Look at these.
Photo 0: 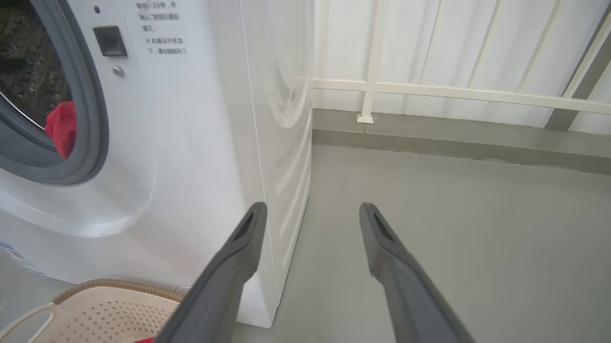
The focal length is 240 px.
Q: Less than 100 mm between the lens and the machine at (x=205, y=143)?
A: no
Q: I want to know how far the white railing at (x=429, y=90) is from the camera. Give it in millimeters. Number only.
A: 988
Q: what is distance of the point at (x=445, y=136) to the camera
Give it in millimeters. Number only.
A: 984
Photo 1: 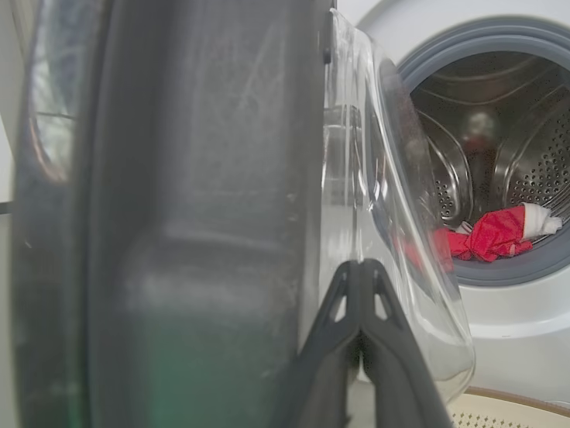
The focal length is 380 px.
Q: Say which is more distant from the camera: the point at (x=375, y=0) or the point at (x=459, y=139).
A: point at (x=459, y=139)
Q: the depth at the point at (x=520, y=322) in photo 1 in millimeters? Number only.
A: 486
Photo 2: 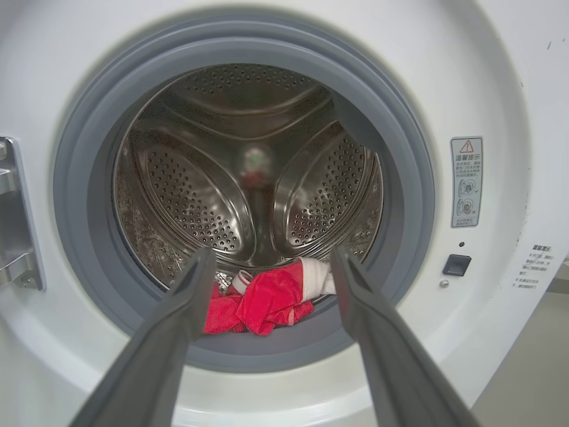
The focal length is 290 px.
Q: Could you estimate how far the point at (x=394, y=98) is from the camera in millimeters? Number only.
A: 221
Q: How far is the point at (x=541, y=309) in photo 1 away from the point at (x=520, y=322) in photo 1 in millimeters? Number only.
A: 35
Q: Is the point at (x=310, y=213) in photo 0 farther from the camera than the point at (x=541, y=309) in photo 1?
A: yes
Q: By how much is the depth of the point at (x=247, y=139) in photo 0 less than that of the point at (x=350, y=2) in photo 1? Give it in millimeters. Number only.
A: 207
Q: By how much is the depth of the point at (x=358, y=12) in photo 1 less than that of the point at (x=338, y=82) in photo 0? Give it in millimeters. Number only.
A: 609
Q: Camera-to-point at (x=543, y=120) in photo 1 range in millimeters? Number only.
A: 670
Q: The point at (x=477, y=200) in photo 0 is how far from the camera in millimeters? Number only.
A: 763
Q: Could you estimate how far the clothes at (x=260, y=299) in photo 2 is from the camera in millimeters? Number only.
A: 347
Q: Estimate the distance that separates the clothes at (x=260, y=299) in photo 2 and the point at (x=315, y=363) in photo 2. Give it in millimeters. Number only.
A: 95
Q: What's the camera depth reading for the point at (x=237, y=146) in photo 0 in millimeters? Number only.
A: 208
